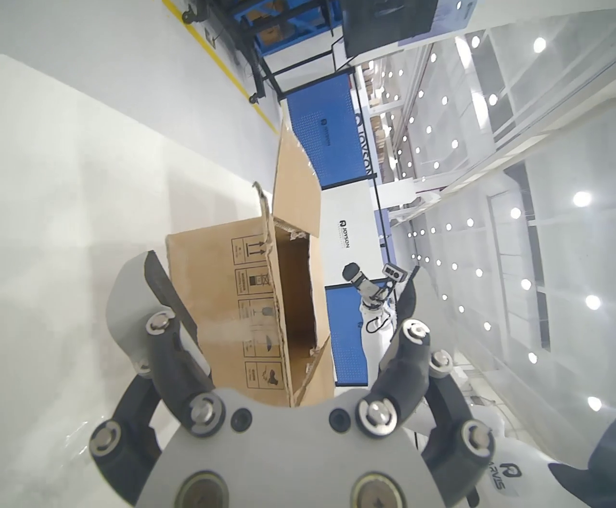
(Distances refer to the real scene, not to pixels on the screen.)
* **direct distance the spot at pixel column 154, row 211–the spot at pixel column 327, row 22:** 246cm.
* **direct distance the spot at pixel column 323, row 231–the spot at pixel column 446, row 57:** 461cm.
* **direct distance the spot at pixel column 184, row 129–the spot at pixel column 365, row 203:** 231cm.
* **closer: the spot at pixel column 154, row 211 or the spot at pixel column 184, row 129:** The spot at pixel column 154, row 211.
* **estimated depth of the spot at pixel column 327, row 22:** 180cm.
* **camera range to the spot at pixel column 446, row 57:** 429cm.
* **farthest of the spot at pixel column 323, row 231 and the spot at pixel column 129, row 48:** The spot at pixel column 323, row 231.
